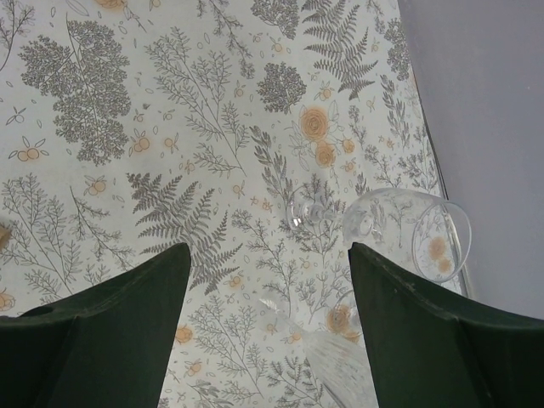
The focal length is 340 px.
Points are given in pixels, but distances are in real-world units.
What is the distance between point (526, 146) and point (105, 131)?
48.1cm

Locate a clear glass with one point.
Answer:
(408, 229)

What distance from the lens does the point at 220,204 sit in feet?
1.230

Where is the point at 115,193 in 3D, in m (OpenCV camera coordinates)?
(-0.156, -0.014, 0.330)

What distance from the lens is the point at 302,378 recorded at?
0.443 metres

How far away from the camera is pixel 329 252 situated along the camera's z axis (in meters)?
0.441

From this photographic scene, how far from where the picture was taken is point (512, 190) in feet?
1.457

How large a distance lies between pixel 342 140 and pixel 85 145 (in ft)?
0.965

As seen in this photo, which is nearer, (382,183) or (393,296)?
(393,296)

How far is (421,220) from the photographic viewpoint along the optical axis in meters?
0.242

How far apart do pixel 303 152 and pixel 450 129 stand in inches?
9.29

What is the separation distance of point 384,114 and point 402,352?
41.9 cm

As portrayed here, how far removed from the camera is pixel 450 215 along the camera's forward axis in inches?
9.80

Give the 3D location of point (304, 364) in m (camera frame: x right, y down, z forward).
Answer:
(0.043, 0.209, 0.443)

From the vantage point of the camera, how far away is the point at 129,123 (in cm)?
32.9

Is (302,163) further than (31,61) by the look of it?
Yes

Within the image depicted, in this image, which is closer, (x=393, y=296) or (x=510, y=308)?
(x=393, y=296)

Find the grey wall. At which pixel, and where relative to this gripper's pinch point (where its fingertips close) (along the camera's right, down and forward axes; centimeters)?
[484, 127], offset (28.3, -12.5, 28.9)

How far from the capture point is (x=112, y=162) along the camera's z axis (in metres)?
0.326
